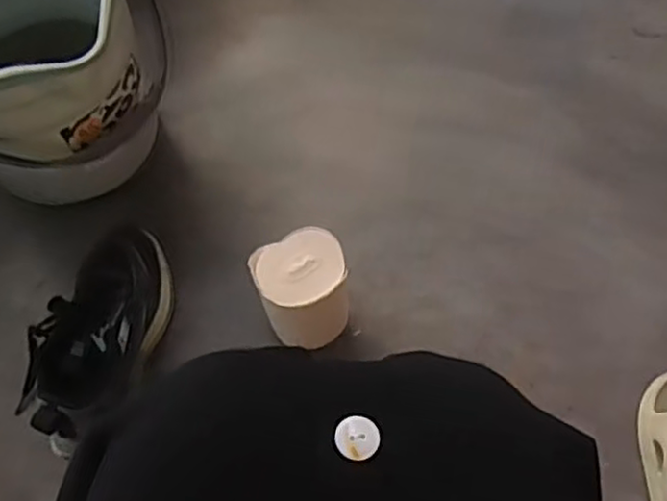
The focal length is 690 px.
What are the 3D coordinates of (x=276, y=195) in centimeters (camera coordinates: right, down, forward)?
(-7.5, -7.3, 91.4)

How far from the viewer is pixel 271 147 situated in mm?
950

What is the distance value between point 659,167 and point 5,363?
82.9 centimetres

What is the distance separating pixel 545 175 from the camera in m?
0.875

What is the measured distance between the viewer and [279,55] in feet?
3.263

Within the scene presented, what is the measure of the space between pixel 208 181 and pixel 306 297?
1.038 ft

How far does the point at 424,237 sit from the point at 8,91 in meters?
0.487

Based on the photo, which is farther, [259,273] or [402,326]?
[402,326]

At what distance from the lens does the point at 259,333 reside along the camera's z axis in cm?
78.2

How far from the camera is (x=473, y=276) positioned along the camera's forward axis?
82.2 centimetres

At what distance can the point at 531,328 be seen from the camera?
2.577 feet

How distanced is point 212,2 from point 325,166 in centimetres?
31.7

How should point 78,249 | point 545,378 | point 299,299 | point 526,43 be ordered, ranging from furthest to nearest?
point 526,43, point 78,249, point 545,378, point 299,299

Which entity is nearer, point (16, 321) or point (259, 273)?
point (259, 273)

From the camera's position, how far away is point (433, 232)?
862mm

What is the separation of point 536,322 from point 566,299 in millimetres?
46

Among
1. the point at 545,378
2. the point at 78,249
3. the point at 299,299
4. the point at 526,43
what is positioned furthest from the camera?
the point at 526,43

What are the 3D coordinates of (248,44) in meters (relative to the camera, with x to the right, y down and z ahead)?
(-0.122, -0.299, 0.998)

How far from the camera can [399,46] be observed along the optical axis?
997 millimetres

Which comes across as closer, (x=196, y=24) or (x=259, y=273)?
(x=259, y=273)

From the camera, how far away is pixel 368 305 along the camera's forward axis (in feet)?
2.684

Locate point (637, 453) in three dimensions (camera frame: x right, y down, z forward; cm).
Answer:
(32.6, 21.7, 72.4)

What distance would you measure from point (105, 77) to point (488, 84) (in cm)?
51.4
